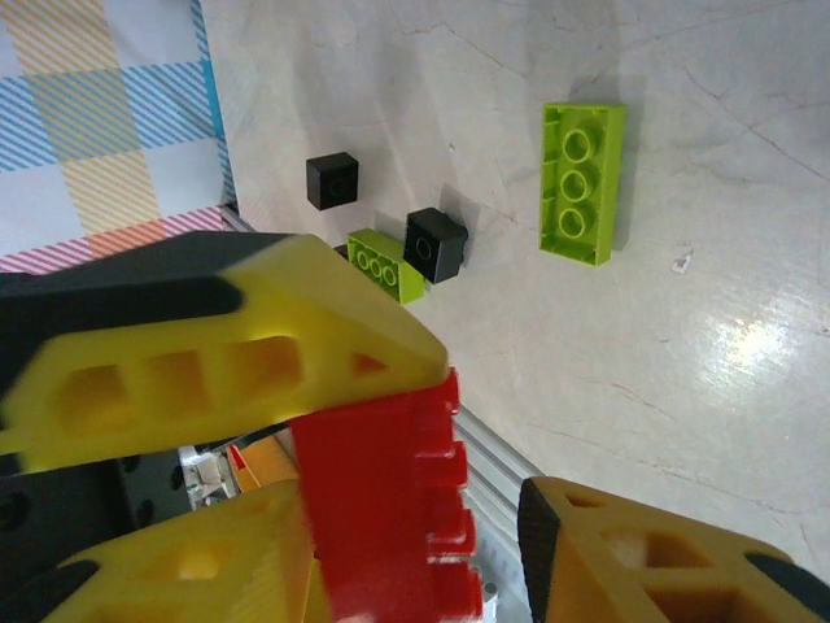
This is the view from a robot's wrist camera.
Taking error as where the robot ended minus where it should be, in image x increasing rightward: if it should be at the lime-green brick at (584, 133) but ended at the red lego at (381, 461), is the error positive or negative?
negative

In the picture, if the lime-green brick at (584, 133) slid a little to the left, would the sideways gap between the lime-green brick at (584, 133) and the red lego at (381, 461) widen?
no

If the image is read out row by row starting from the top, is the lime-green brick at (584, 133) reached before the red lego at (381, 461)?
yes

